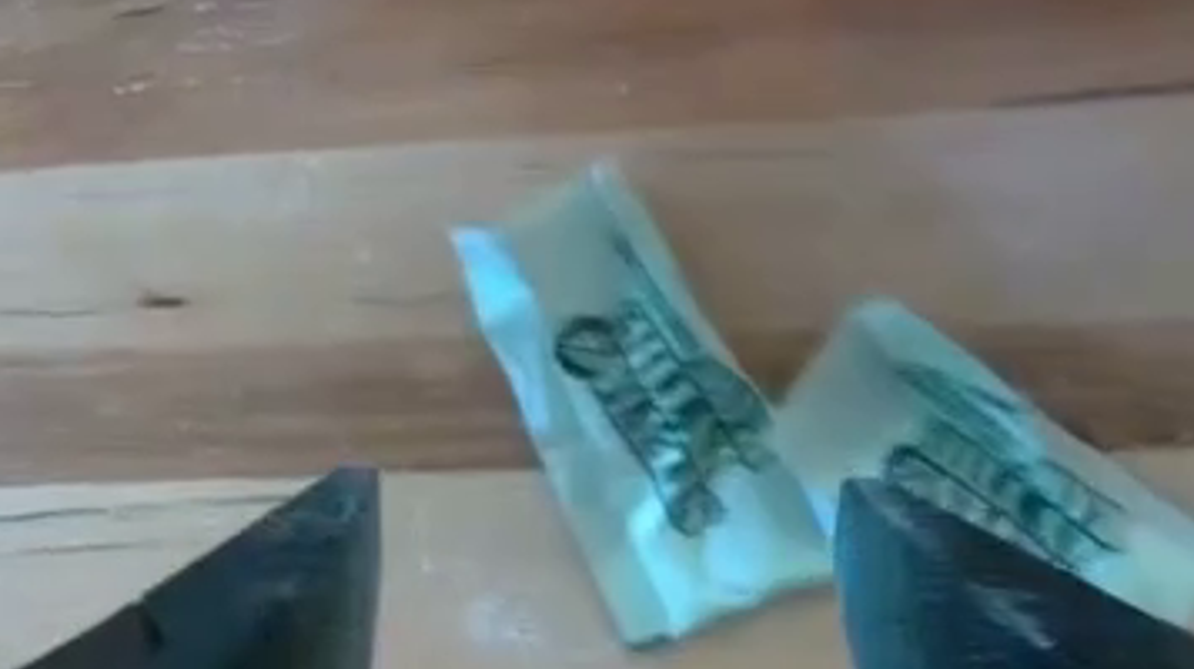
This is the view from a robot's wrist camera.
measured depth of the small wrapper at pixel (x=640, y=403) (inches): 6
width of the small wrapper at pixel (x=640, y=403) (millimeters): 28
